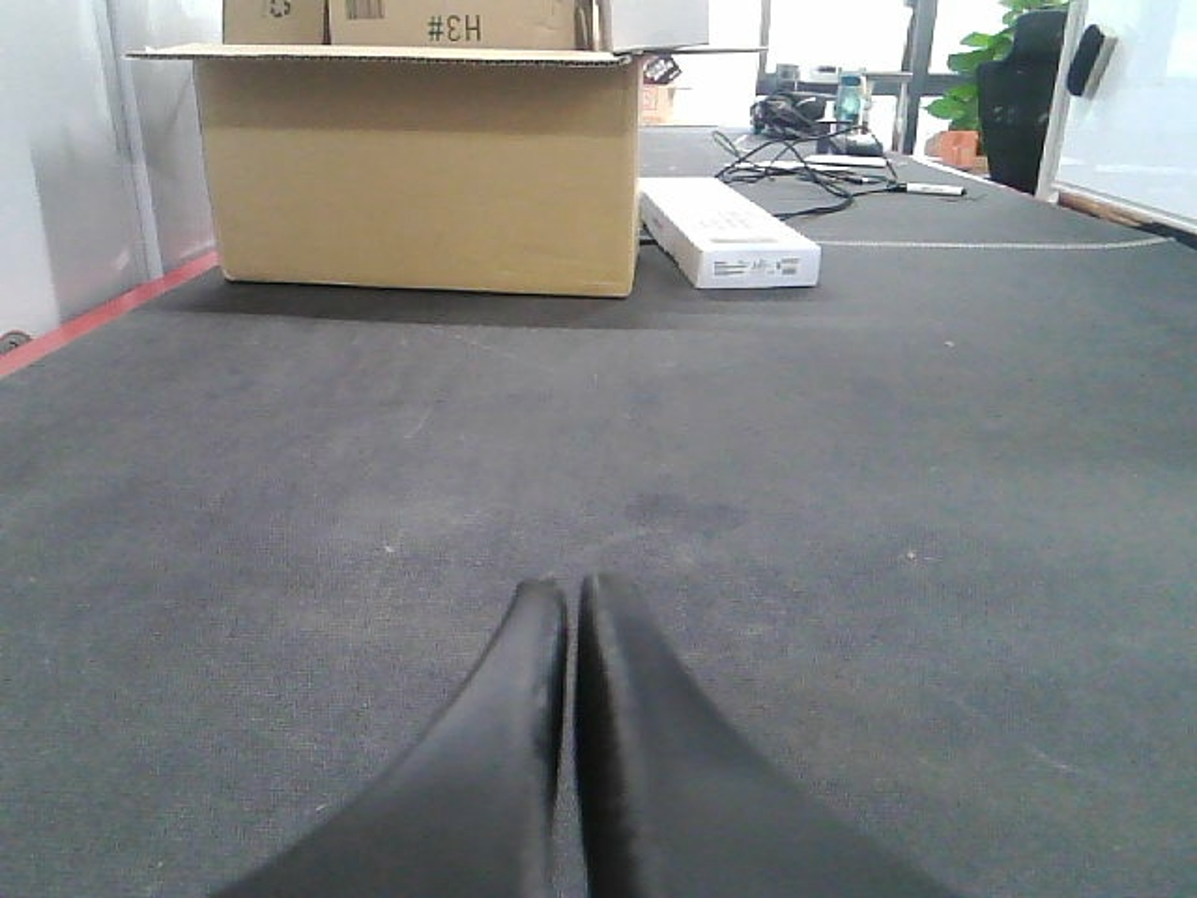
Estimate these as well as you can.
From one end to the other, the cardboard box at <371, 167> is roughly 449 mm.
